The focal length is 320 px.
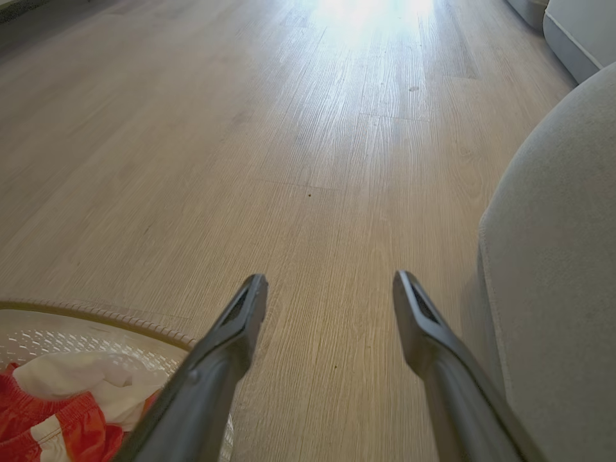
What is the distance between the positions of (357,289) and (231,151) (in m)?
0.423

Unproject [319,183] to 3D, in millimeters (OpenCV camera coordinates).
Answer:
(23, -94, 630)

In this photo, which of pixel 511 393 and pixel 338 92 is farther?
pixel 338 92

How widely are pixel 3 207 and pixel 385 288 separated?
2.338 feet

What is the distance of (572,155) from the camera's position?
24.2cm

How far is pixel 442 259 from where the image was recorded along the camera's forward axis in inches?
19.94

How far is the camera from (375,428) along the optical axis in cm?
35.8

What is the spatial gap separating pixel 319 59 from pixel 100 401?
103.6cm

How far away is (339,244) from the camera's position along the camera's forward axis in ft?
1.741

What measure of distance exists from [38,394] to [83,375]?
0.048 meters

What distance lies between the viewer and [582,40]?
2.753 ft

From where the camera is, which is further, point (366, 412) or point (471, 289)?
point (471, 289)

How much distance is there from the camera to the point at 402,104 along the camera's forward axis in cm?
82.9

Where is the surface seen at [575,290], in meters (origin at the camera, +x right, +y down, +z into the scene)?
(0.194, 0.044, 0.216)

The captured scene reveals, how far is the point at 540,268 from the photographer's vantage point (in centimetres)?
25.8

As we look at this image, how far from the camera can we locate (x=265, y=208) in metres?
0.587

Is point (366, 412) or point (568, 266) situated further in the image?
point (366, 412)
